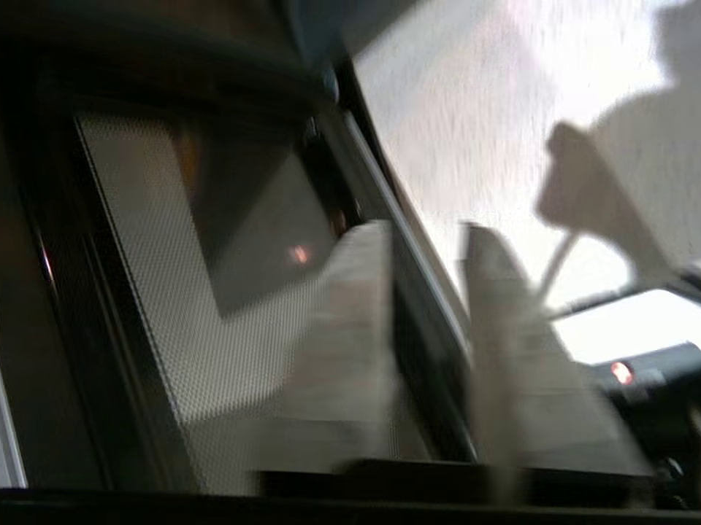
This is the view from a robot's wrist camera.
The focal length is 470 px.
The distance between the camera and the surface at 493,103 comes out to 31.7 cm.
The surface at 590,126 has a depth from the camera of 27.9 cm.
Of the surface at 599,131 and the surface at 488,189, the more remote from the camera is the surface at 488,189.
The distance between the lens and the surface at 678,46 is 24.4 cm.
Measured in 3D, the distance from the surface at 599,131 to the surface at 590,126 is 0.6 cm.
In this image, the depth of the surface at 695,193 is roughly 24.7 cm.
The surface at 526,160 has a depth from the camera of 30.8 cm.
